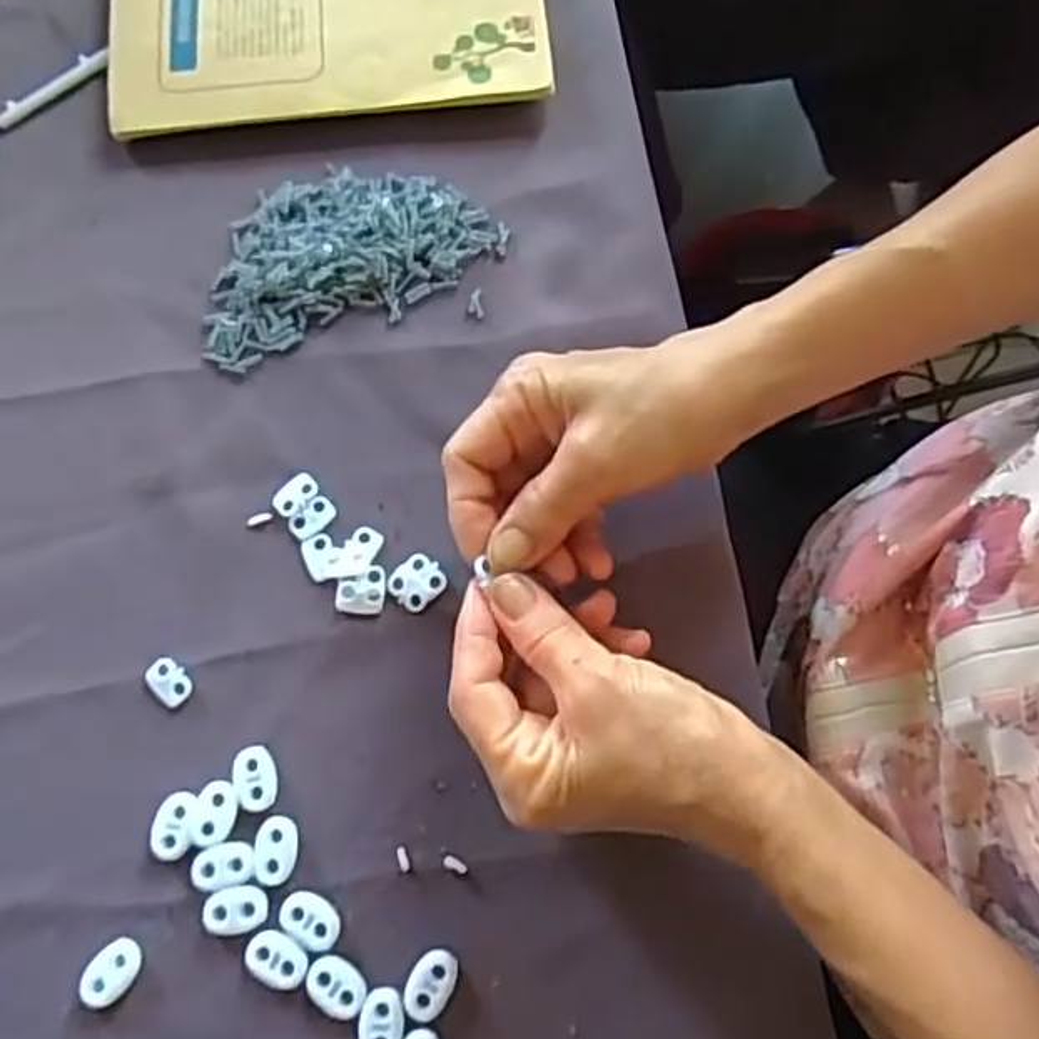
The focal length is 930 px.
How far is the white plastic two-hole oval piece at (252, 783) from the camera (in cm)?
35.3
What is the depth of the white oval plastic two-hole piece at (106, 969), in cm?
33.1
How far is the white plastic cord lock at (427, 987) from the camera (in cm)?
33.2
